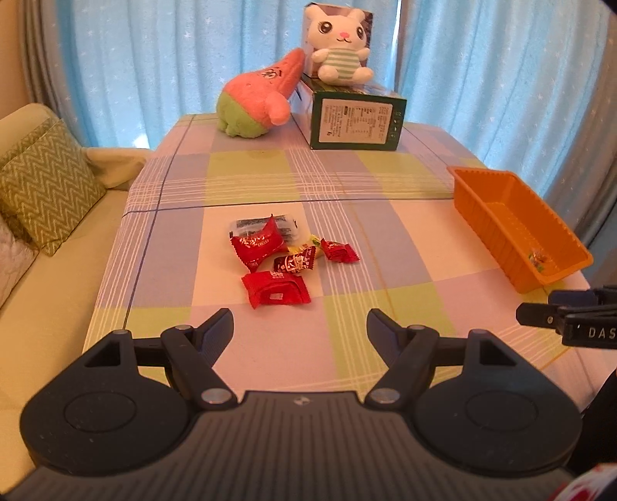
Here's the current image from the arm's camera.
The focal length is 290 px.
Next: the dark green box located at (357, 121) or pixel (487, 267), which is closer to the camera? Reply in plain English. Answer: Pixel (487, 267), I think.
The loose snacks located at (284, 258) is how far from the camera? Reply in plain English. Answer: 0.336 m, roughly.
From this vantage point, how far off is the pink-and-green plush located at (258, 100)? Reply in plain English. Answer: Around 0.527 m.
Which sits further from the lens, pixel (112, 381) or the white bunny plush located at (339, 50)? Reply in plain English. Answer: The white bunny plush located at (339, 50), I'd say.
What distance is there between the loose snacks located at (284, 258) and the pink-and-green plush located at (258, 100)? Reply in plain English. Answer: Somewhere around 0.366 m.
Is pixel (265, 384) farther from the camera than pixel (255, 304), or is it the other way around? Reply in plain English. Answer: The farther one is pixel (255, 304).
